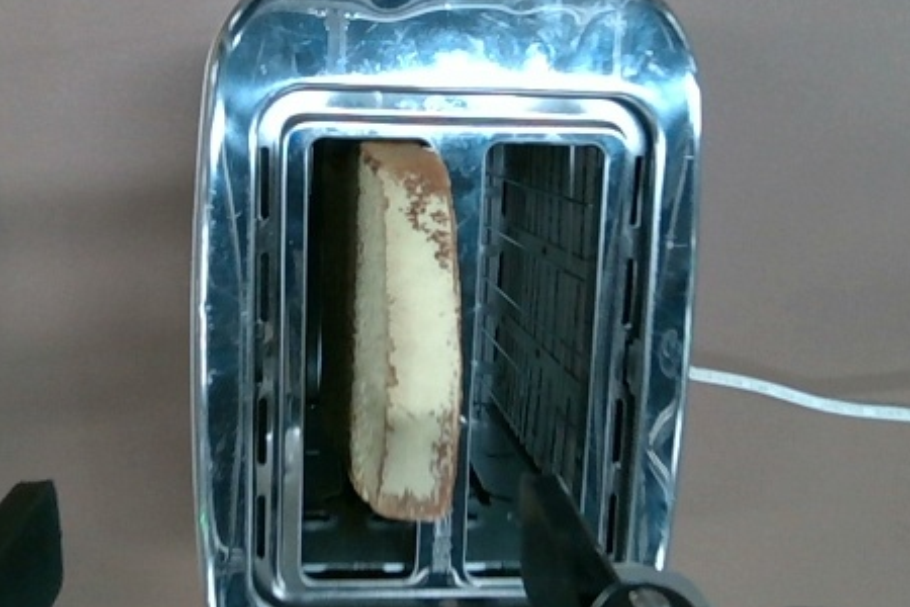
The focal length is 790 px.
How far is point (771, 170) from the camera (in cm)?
41.8
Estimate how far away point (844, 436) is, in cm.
43.8
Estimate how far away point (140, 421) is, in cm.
41.7
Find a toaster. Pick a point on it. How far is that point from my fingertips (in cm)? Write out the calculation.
Where the fingertips would meet: pixel (290, 492), depth ≈ 16.4 cm
Toaster: pixel (536, 67), depth ≈ 22.6 cm
Forward = object depth − fingertip depth = 22.6 − 16.4 = 6.2 cm
Right of the fingertips ≈ 6.7 cm
Down from the fingertips ≈ -10.0 cm
Total distance = √(forward² + right² + down²) = √(6.2² + 6.7² + (-10.0)²) = 13.5 cm
